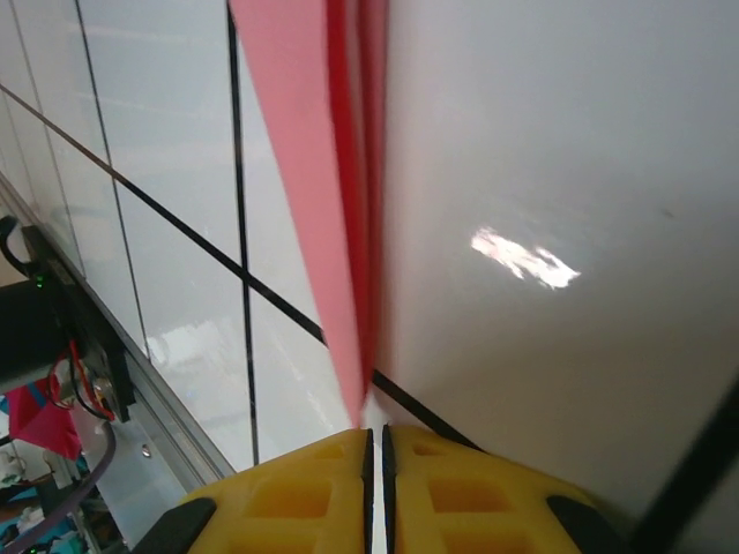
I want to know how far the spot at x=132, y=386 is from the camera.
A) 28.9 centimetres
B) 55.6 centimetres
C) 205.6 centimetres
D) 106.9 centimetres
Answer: A) 28.9 centimetres
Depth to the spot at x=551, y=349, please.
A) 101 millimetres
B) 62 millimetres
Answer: B) 62 millimetres
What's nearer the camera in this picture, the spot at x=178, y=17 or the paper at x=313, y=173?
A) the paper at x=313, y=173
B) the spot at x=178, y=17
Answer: A) the paper at x=313, y=173
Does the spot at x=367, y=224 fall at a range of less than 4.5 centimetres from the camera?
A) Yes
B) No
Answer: B) No
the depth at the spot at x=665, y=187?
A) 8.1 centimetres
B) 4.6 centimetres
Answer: B) 4.6 centimetres
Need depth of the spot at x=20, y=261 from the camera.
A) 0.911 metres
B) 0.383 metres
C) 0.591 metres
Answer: B) 0.383 metres
